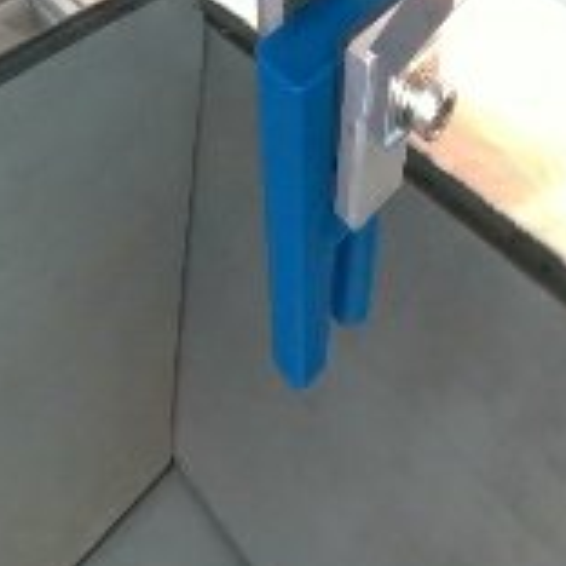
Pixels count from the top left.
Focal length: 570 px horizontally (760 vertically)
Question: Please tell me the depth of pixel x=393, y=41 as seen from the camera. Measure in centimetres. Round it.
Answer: 11 cm

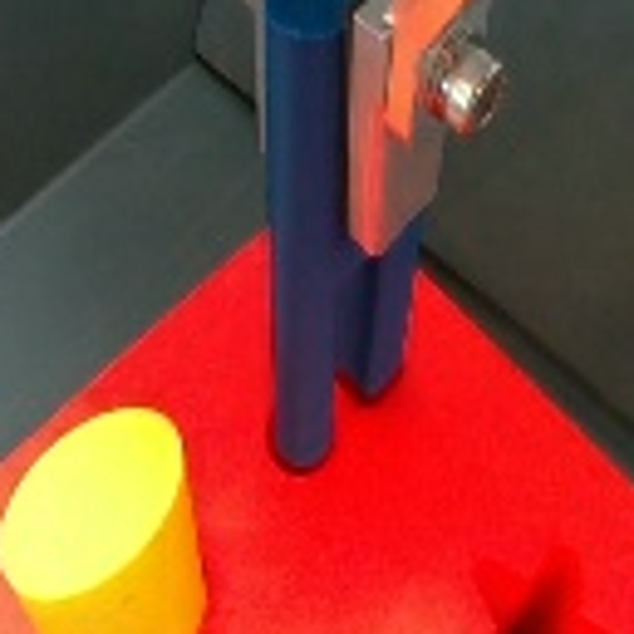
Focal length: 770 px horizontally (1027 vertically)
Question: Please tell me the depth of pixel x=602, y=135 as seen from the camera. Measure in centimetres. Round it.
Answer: 26 cm

